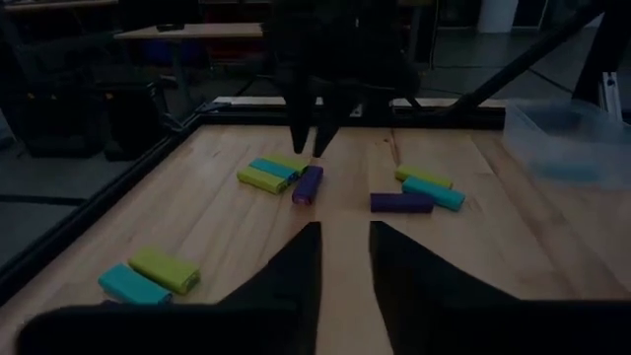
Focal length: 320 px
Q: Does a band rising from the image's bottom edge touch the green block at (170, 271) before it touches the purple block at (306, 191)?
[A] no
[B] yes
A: [B]
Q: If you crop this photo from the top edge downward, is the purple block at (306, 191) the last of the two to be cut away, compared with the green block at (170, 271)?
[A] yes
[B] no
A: [B]
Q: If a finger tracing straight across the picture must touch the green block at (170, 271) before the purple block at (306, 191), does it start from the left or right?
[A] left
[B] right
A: [A]
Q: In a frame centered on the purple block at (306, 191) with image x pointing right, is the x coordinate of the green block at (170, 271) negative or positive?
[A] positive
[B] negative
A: [B]
